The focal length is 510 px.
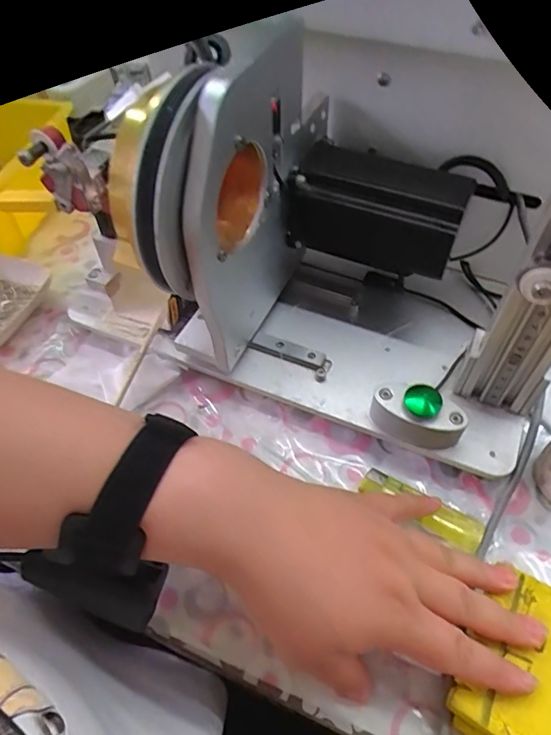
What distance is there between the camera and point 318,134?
0.36 m

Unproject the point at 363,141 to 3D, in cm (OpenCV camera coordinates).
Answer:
(6.7, -17.0, 38.2)

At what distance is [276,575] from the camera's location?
8.51 inches

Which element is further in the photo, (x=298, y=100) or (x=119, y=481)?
(x=298, y=100)

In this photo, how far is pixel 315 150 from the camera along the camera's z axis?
1.156 feet

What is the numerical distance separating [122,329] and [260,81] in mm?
214

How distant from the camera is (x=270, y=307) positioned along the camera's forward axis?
0.39m

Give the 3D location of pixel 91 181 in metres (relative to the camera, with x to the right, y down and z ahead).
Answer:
(-0.124, -0.125, 0.341)

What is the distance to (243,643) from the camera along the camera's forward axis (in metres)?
0.28

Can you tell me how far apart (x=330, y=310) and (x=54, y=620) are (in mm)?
281

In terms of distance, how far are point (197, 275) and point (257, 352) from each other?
10.8 centimetres

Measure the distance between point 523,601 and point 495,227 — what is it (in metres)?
0.25

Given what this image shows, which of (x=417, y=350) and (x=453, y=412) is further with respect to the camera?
(x=417, y=350)

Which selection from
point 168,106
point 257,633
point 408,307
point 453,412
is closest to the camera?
point 168,106

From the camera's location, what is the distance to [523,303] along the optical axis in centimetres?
27.3

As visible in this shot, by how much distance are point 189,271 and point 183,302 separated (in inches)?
4.18

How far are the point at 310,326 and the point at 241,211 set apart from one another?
110mm

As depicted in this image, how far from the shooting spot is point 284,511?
0.22 meters

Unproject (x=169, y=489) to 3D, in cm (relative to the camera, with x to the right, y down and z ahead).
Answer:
(-4.6, 5.3, 21.9)

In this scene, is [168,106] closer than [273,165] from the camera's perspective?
Yes

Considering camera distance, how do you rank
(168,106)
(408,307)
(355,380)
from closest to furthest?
1. (168,106)
2. (355,380)
3. (408,307)

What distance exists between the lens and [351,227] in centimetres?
41.5

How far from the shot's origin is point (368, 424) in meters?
0.34
